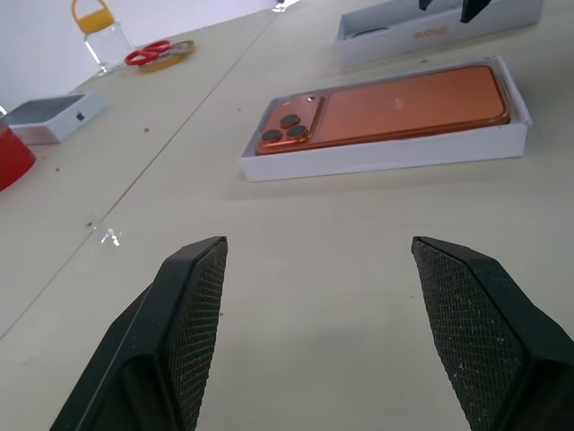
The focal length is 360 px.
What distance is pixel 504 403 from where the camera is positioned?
62mm

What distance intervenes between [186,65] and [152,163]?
0.983 ft

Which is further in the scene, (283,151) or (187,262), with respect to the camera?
(283,151)

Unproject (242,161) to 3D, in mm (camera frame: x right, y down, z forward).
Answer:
(-31, -39, 249)

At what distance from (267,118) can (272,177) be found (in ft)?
0.221

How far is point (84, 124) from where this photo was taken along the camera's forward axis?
19.83 inches

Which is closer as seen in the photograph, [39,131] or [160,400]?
[160,400]

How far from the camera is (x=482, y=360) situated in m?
0.068

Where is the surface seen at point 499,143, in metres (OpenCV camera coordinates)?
(0.115, -0.040, 0.192)

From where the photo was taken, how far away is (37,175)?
418 millimetres

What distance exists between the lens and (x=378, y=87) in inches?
10.38

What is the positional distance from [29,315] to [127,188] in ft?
0.420

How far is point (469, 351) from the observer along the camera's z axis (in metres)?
0.073

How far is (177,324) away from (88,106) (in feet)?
1.807

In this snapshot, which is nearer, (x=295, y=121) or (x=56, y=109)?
(x=295, y=121)

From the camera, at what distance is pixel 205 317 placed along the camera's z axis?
0.080 m

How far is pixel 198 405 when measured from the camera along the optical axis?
2.94 inches

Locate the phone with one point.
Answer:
[395, 107]
